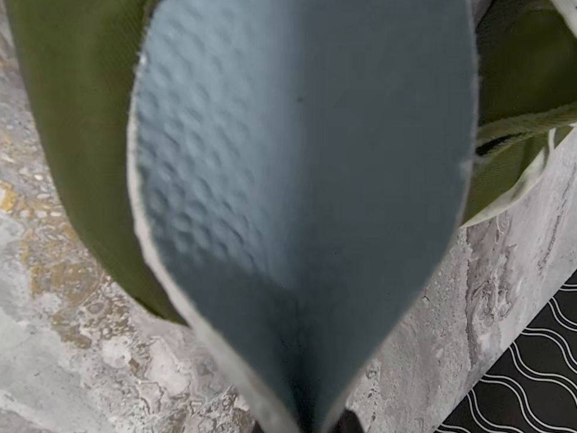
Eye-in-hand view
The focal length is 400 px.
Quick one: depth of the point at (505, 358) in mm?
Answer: 471 mm.
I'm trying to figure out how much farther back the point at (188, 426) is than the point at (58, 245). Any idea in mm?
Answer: 78 mm.
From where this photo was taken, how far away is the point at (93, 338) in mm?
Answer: 174 mm.
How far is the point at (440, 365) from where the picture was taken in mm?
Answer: 392 mm.
